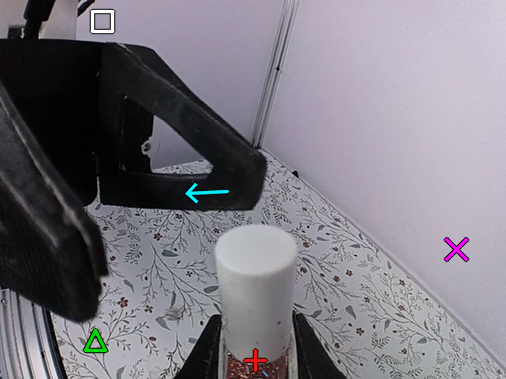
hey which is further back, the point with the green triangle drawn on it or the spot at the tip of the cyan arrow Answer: Looks like the point with the green triangle drawn on it.
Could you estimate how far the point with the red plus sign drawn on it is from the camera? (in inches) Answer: The point with the red plus sign drawn on it sits about 2.7 in away.
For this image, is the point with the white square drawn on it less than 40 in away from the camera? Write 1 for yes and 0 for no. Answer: 1
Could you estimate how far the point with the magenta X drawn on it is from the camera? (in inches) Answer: Estimated at 19.0 in.
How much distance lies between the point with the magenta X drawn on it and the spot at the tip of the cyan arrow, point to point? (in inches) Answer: They're about 25.3 in apart.
